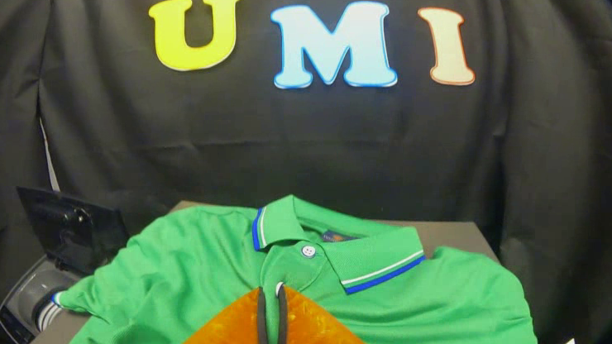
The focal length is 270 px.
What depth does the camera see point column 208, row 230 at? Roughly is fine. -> approx. 0.25 m
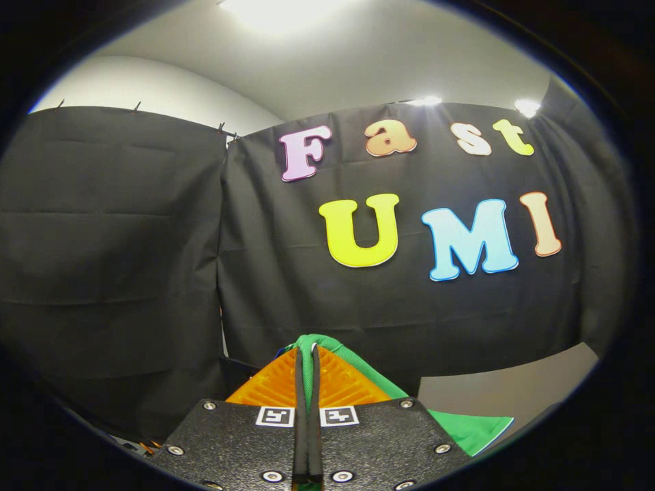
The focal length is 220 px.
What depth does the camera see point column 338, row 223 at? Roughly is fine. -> approx. 0.90 m
